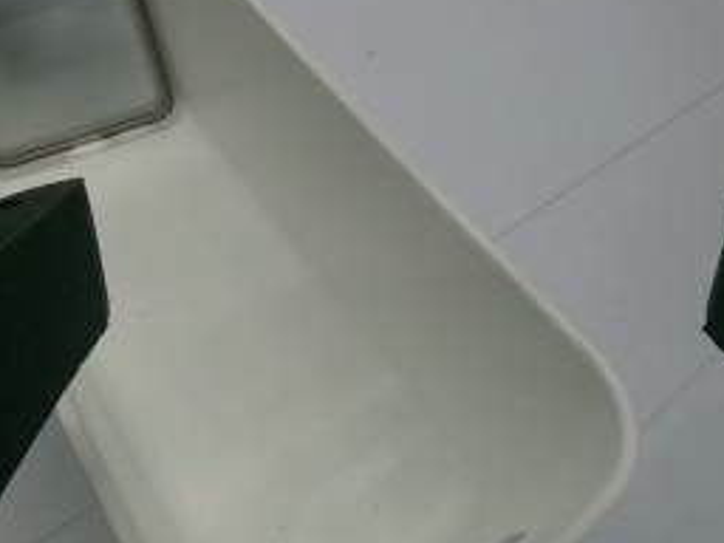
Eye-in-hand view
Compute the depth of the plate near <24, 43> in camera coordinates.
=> 231 mm
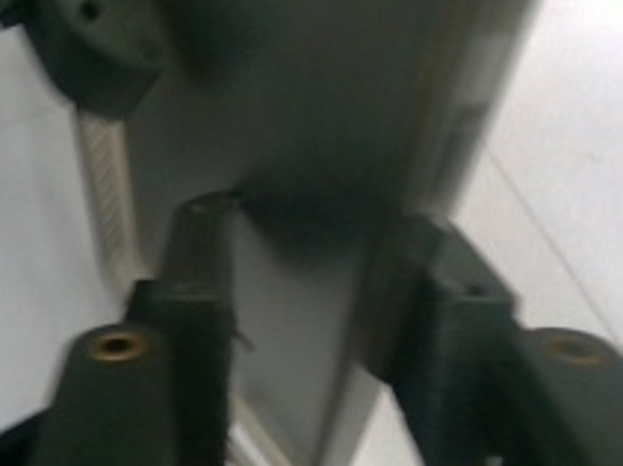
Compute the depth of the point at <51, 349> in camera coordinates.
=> 208 mm
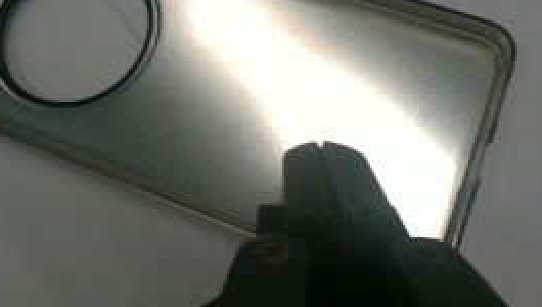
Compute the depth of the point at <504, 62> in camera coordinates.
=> 130 mm
